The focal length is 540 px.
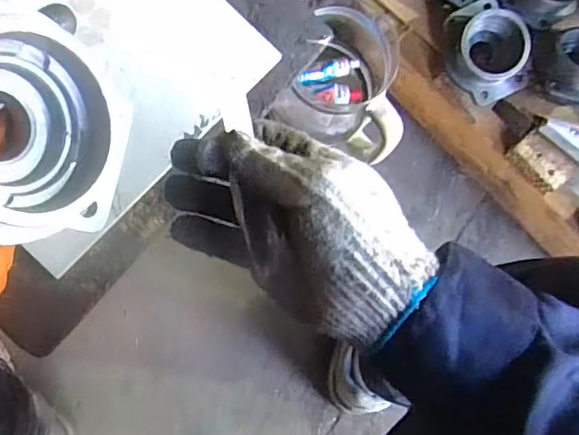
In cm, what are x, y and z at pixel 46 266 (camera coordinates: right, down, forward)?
(-22.4, 4.5, 47.7)

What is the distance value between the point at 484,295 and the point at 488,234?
0.688m

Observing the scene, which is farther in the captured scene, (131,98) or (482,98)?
(482,98)

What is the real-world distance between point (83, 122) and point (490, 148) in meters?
0.695

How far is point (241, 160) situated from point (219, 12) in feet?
1.075

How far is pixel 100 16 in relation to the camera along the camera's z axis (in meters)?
0.522

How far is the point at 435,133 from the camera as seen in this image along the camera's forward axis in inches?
35.23

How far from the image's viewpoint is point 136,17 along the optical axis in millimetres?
530

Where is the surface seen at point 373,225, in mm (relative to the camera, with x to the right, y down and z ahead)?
(38, 4, 249)

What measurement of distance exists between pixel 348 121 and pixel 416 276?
499mm

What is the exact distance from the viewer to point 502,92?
0.771m

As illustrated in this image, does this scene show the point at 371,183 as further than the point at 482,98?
No

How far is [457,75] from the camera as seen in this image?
76.4 cm

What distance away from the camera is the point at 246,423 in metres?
0.768

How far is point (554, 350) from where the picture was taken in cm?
24.9

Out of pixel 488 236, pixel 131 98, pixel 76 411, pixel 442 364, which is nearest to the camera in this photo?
pixel 442 364

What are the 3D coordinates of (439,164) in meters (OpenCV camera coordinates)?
(0.239, -0.083, 0.906)

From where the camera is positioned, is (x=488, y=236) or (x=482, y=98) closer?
(x=482, y=98)

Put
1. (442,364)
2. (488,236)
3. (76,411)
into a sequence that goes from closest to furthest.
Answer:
1. (442,364)
2. (76,411)
3. (488,236)

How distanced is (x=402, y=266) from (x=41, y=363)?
65.4cm

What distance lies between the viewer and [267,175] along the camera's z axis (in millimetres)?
270

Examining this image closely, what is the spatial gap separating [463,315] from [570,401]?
63mm

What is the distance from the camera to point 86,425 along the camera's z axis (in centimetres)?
73.1
